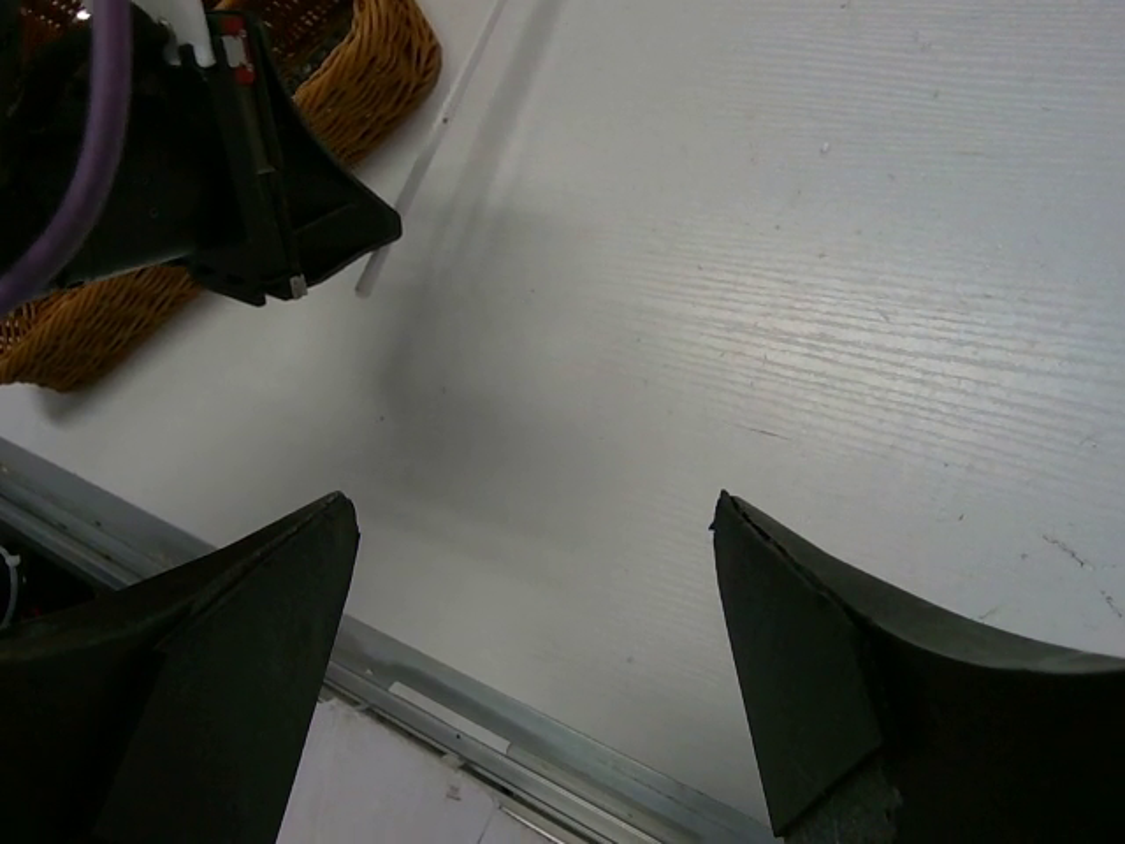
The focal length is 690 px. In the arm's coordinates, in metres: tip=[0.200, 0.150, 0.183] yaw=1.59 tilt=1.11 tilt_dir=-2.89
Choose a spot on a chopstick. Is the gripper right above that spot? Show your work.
Chopstick: pixel (426, 160)
Spot straight below the gripper: (713, 532)
Error right in the image ≈ -0.158 m
Error up in the image ≈ 0.213 m
Image right, in the arm's axes = (cos(yaw), sin(yaw)) = (cos(1.59), sin(1.59)) = (-0.019, 1.000)
Image up, in the arm's axes = (-sin(yaw), cos(yaw)) = (-1.000, -0.019)
Move = error right × image right + error up × image up = -0.158 × (-0.019, 1.000) + 0.213 × (-1.000, -0.019) = (-0.210, -0.162) m
New position = tip + move = (0.200, 0.150) + (-0.210, -0.162) = (-0.010, -0.012) m
Distance to move = √((-0.210)² + (-0.162)²) = 0.265 m
Lined up (within 0.02 m)? 0.265 ≥ 0.02, so no
